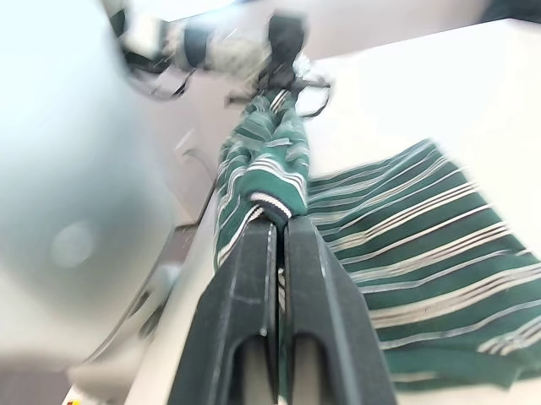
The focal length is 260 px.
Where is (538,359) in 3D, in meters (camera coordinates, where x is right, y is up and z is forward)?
(0.139, -0.078, 0.131)

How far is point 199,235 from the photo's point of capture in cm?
30.7

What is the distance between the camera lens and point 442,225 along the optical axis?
0.214m

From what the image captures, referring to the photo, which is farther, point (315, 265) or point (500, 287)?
point (500, 287)

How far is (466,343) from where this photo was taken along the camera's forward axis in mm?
147

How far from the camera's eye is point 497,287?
0.165 m

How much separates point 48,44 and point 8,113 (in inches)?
2.05

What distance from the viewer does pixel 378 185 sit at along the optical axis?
10.94 inches

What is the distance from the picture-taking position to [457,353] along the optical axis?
0.476ft

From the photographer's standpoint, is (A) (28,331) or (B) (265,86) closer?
(A) (28,331)

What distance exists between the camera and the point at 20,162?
0.410 ft

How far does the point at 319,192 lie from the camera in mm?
303

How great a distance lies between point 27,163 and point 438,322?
0.247 meters

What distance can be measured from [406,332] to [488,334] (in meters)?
0.043

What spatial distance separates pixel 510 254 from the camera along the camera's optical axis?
0.178m

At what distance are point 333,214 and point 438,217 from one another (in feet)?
0.296

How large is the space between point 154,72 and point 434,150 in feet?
1.212

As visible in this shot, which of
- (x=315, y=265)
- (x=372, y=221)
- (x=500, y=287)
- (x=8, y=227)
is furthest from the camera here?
(x=372, y=221)

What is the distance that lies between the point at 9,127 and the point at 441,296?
0.264m

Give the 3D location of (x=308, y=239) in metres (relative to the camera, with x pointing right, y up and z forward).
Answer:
(0.009, -0.007, 0.070)

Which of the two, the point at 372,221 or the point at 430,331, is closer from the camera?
the point at 430,331

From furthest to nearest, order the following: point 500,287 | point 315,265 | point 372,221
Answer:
point 372,221 → point 500,287 → point 315,265

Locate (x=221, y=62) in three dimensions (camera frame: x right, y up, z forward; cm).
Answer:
(-7.2, 20.3, 34.6)
